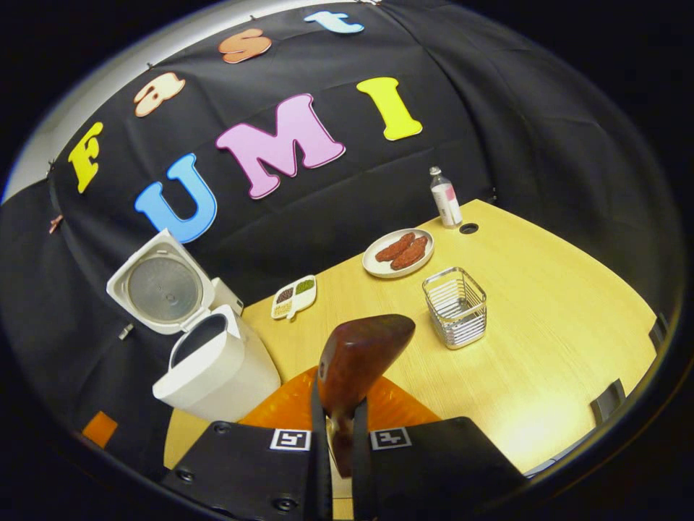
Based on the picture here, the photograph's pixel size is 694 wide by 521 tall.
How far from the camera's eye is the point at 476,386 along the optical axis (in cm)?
24.1

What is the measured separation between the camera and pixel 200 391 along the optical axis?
0.252m

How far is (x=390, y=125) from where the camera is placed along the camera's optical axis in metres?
0.661

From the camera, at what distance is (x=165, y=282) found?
0.429m

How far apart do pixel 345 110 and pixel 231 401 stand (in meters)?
0.914

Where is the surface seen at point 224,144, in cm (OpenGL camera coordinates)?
(-38.7, 42.8, -57.8)

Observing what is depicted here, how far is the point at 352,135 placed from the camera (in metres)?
0.659

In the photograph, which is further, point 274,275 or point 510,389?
point 274,275

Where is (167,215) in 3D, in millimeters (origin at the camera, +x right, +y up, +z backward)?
(-634, 189, -623)

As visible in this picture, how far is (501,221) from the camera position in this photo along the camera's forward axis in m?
0.524

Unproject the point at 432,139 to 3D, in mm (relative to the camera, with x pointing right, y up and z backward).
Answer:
(320, 508, -704)

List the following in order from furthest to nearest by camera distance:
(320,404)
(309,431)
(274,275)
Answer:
1. (274,275)
2. (320,404)
3. (309,431)

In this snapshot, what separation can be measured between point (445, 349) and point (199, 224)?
0.807 metres

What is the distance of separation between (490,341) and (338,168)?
678 millimetres

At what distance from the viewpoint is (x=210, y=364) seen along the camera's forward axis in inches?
10.37

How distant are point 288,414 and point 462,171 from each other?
38.55 inches

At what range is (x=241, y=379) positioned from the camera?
297mm

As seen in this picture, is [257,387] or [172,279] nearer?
[257,387]

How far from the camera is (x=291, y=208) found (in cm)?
72.8

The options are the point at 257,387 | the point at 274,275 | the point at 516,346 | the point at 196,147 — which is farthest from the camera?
the point at 274,275

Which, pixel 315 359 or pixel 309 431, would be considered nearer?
pixel 309 431

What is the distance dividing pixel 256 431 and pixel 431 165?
2.969 feet

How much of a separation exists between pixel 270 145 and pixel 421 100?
581mm
